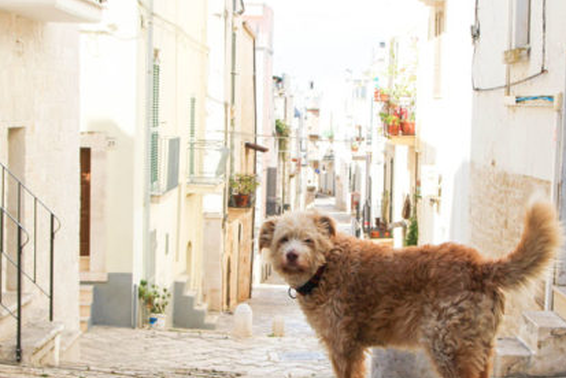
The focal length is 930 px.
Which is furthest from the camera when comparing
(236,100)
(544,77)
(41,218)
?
(236,100)

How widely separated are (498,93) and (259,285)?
1035 inches

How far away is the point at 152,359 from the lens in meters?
13.2

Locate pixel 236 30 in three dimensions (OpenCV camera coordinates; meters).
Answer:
(-1.58, -5.36, 31.46)

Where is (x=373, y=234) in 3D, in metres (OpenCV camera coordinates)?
(2.57, 1.31, 26.40)

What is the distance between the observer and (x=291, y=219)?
4868 mm

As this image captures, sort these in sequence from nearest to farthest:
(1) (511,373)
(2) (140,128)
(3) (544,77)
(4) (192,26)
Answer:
(1) (511,373) < (3) (544,77) < (2) (140,128) < (4) (192,26)

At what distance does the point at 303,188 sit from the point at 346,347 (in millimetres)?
65339

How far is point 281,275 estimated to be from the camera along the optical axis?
184 inches

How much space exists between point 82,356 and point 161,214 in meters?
7.53

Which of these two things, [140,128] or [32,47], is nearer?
[32,47]

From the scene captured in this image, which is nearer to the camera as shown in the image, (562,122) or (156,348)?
(562,122)

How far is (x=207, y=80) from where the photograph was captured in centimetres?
2728

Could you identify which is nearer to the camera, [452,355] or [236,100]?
[452,355]

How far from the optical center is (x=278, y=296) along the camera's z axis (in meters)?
33.4

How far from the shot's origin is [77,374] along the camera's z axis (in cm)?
856

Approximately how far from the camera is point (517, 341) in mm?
9357

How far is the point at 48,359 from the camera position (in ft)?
29.8

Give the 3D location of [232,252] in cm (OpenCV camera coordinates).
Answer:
(-161, 202, 2975)

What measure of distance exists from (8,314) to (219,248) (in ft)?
58.2

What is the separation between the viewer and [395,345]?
15.5ft

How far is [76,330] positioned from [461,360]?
7900 millimetres

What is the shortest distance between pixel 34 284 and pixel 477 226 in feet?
22.9
